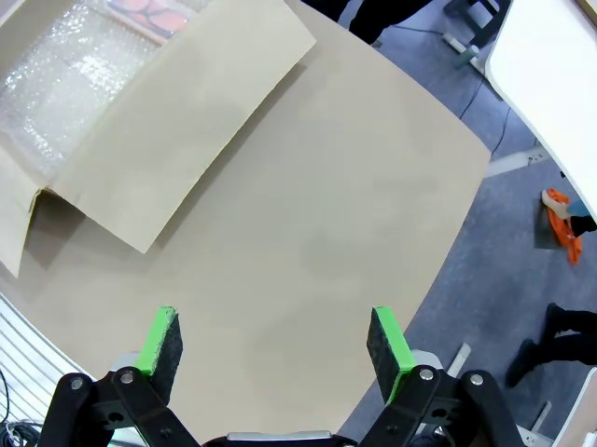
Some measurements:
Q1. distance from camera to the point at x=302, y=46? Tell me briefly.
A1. Estimated at 0.389m.

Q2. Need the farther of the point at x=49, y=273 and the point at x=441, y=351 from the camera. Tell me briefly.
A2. I think the point at x=441, y=351.

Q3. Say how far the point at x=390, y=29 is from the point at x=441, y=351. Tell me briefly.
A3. Around 1.630m.

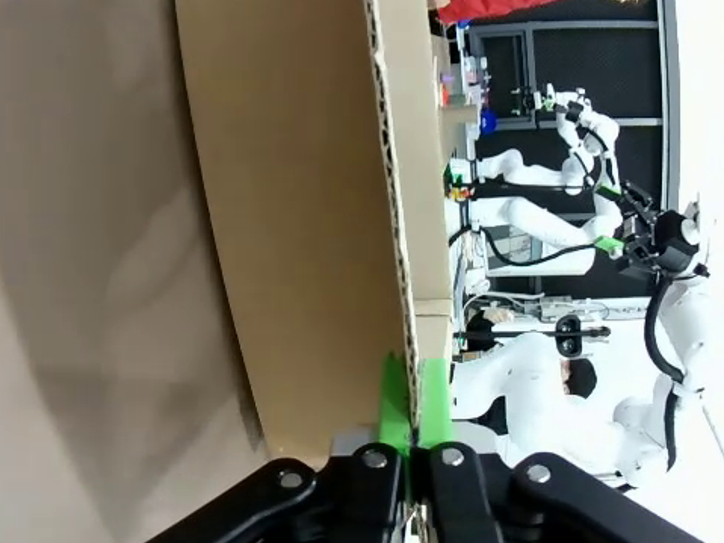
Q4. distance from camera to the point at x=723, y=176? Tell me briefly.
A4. Estimated at 4.114m.

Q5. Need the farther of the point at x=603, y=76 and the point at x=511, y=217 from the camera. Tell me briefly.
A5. I think the point at x=603, y=76.

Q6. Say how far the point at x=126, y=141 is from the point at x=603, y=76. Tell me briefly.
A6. Around 4.972m.

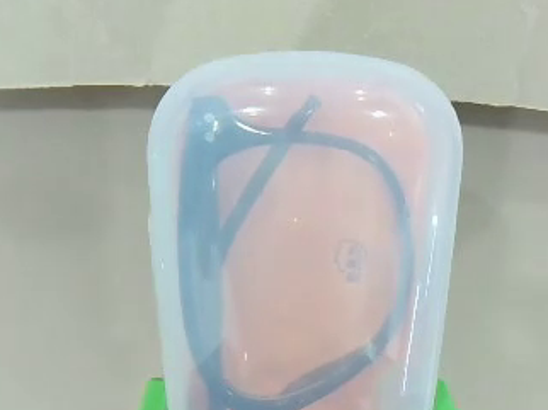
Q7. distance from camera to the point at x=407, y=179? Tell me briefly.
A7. Estimated at 0.111m.

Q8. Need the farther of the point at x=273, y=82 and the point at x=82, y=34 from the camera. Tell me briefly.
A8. I think the point at x=82, y=34.

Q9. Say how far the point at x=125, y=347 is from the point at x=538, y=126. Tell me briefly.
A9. Around 0.227m.

